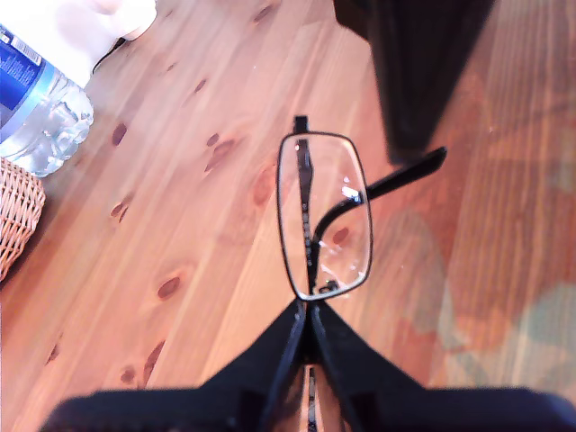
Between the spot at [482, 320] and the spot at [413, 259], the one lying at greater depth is the spot at [413, 259].
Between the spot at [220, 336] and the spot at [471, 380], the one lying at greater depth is the spot at [220, 336].
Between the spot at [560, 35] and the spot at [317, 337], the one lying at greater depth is the spot at [560, 35].
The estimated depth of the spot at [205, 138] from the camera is 40.5 cm.
